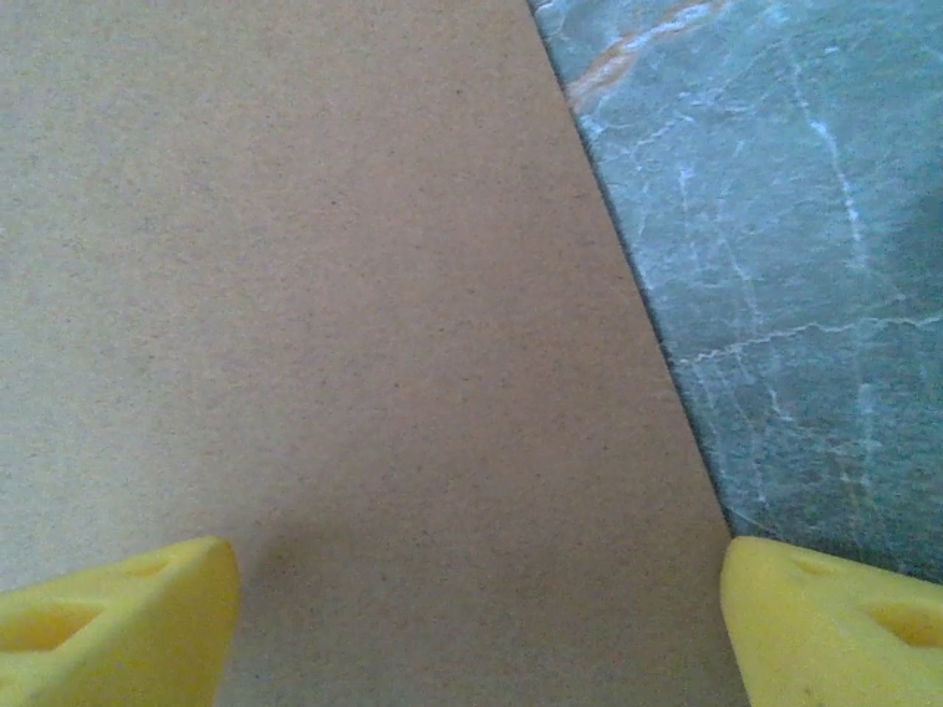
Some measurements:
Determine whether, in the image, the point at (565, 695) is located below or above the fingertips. below
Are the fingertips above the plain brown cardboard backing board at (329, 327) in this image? no
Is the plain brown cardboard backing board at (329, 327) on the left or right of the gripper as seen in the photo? left
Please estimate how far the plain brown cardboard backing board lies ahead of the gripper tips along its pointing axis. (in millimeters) about 38mm
